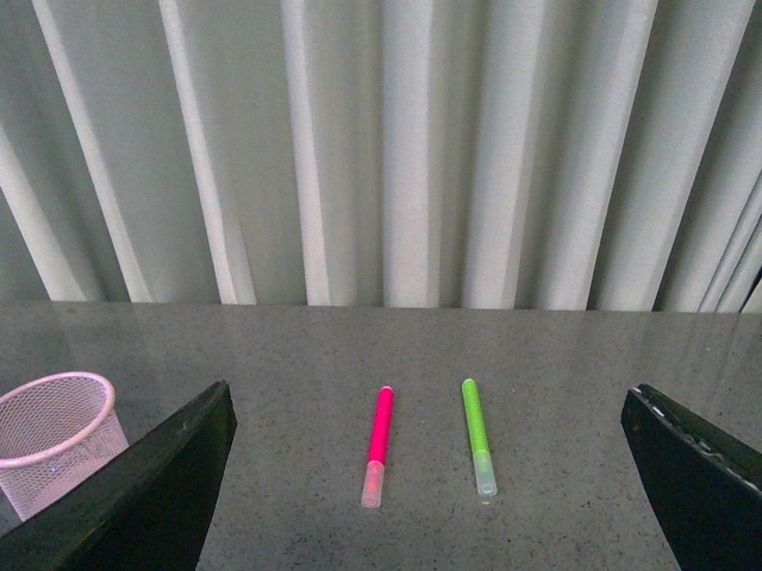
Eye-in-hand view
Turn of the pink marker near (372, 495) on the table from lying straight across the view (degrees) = 84
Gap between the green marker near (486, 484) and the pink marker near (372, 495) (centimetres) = 6.9
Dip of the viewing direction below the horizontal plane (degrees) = 28
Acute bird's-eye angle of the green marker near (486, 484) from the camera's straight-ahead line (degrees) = 2
